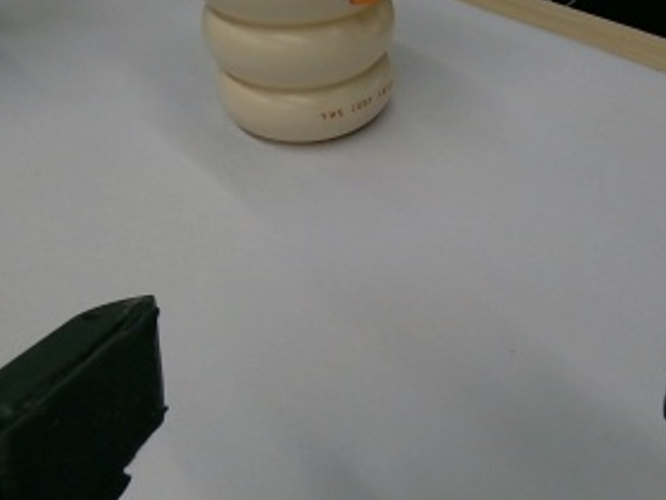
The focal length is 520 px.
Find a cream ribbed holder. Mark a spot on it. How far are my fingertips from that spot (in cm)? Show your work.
Where the fingertips would meet: pixel (402, 304), depth ≈ 11.2 cm
Cream ribbed holder: pixel (300, 41), depth ≈ 24.2 cm
Ahead = object depth − fingertip depth = 24.2 − 11.2 = 13.0 cm
Right of the fingertips ≈ -3.7 cm
Down from the fingertips ≈ -11.6 cm
Distance = √(ahead² + right² + down²) = √(13.0² + (-3.7)² + (-11.6)²) = 17.8 cm
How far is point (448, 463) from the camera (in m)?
0.17
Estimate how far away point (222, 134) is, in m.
0.30
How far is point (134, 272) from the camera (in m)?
0.23
